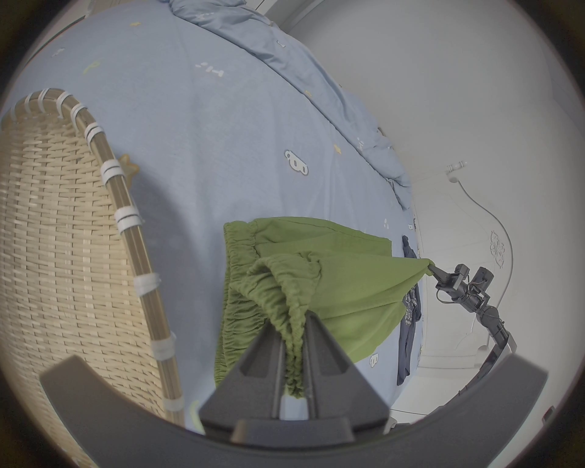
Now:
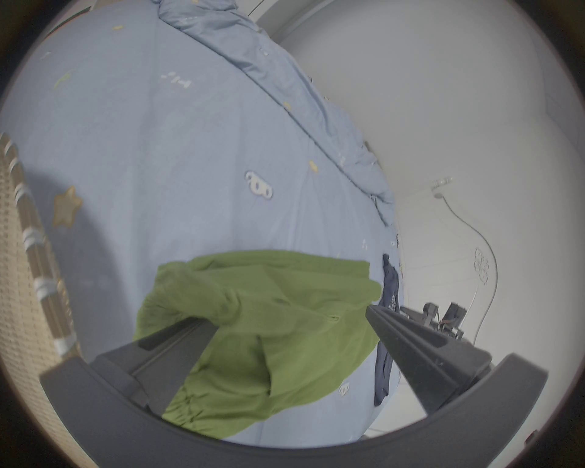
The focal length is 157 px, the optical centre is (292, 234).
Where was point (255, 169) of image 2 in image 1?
[291, 149]
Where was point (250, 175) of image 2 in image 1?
[289, 153]
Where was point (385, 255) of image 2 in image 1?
[404, 237]
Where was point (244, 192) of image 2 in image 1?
[286, 167]
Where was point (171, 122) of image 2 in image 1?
[216, 105]
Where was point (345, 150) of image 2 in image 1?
[363, 134]
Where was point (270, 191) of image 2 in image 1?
[306, 168]
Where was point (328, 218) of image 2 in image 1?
[354, 196]
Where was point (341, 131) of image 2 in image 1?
[358, 116]
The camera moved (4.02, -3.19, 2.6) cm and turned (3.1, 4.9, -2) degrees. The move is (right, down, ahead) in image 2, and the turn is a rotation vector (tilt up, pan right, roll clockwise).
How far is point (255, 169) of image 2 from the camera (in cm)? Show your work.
Match in image 1: (291, 149)
Lens distortion: too large to triangulate
Depth ≈ 22.8 cm
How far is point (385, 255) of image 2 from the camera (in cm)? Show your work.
Match in image 1: (404, 237)
Lens distortion: too large to triangulate
Depth ≈ 65.5 cm
